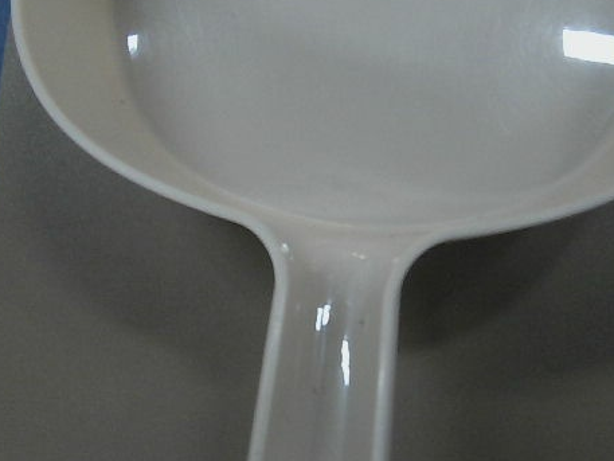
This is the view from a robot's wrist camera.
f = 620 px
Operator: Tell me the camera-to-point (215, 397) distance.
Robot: About 21.5 cm.
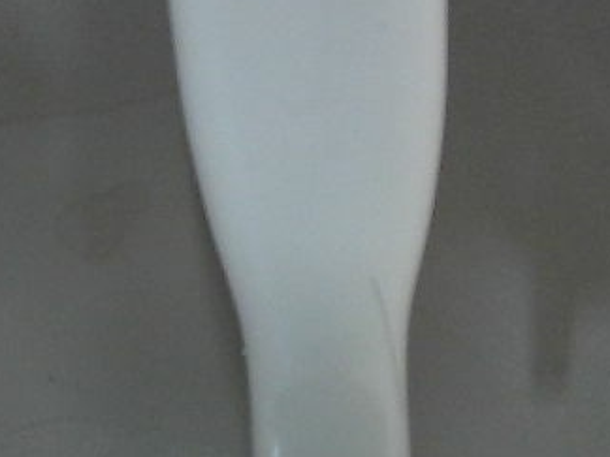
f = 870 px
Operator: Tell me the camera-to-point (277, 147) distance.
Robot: About 13.8 cm.
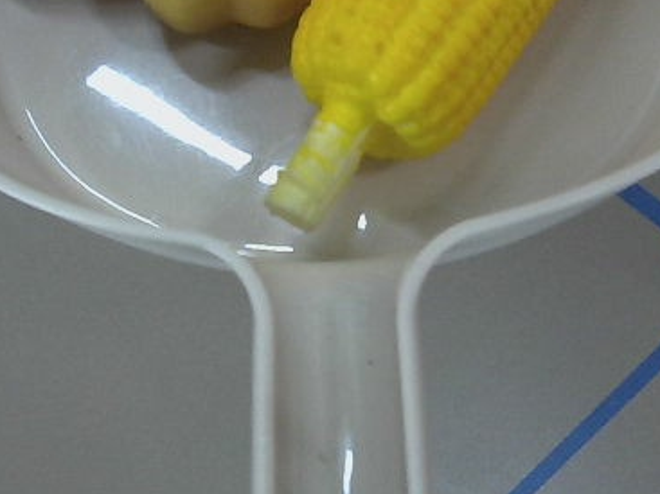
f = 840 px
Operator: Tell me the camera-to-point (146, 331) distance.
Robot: About 46.0 cm.
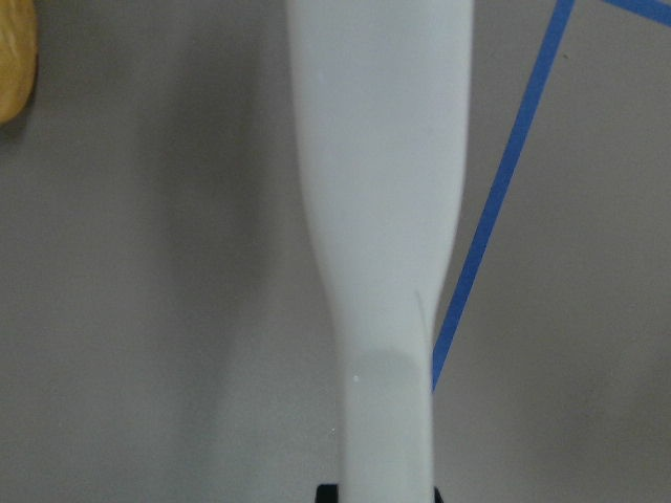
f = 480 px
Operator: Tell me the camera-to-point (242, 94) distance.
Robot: About 25.1 cm.
